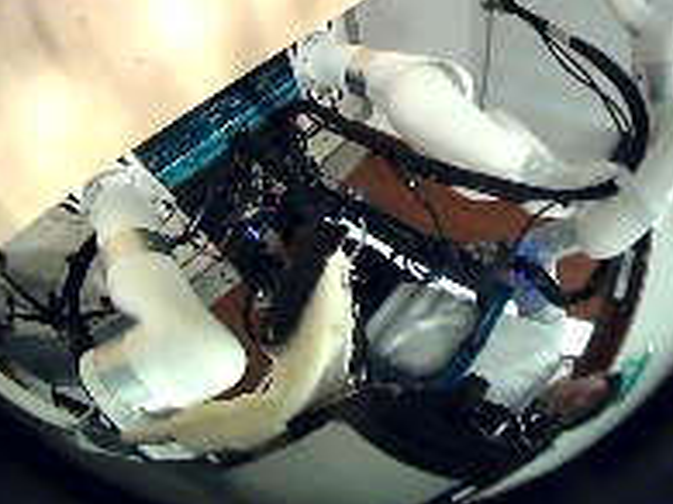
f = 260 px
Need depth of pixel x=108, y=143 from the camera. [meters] 0.259 meters
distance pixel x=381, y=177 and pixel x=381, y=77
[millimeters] 1580 millimeters
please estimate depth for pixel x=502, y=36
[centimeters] 74.3 centimeters
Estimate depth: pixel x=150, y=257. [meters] 0.296 meters
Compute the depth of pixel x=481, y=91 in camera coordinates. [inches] 42.4 inches
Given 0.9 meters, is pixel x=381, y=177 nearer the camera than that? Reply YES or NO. NO
